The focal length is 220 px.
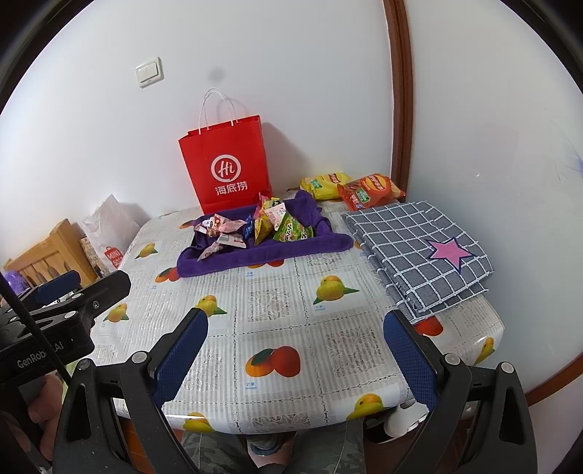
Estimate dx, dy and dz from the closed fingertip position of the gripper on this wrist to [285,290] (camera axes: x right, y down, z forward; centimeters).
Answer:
(-2.2, 4.2, 29.3)

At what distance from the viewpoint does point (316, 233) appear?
1.762 ft

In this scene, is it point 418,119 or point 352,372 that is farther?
point 418,119

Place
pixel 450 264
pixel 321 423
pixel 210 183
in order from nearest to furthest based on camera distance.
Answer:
pixel 321 423 → pixel 450 264 → pixel 210 183

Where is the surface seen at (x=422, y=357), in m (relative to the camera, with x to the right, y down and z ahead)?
(0.050, 0.043, 0.071)

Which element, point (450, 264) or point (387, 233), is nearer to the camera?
point (450, 264)

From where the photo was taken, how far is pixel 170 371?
0.068 meters

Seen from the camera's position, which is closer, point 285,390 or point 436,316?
point 285,390

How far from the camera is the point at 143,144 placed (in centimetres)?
57.4

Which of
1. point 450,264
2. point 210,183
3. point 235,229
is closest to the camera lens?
point 450,264

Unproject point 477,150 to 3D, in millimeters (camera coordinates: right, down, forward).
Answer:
(446, -242, 378)

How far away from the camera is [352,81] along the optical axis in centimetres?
56.0

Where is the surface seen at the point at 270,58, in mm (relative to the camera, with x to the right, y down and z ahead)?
(-78, -563, 485)

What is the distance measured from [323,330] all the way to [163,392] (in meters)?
0.307

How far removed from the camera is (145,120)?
1.715 ft

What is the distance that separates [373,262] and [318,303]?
0.474ft

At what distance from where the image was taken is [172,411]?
0.236 meters

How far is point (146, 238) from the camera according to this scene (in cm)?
63.0

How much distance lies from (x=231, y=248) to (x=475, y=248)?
577 millimetres

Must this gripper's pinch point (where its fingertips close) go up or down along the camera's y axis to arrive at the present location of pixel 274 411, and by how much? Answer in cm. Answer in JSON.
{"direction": "down", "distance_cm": 18.5}

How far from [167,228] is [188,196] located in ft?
0.488

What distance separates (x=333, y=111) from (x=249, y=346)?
0.698m

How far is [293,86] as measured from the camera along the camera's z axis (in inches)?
21.88

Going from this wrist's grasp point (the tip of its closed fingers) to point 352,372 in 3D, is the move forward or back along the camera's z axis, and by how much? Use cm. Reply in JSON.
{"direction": "forward", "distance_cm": 15.1}

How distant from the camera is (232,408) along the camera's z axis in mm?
248

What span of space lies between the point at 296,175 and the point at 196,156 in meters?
0.353

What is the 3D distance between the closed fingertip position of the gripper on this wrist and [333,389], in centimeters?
21.4
